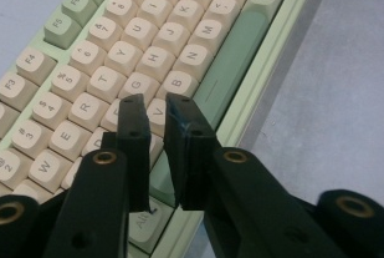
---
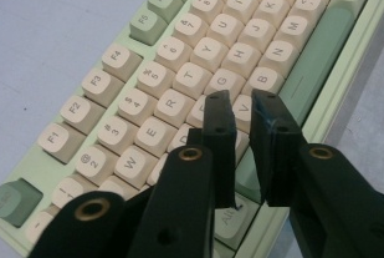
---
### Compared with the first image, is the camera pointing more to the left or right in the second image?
Left.

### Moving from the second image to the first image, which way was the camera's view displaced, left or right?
Right.

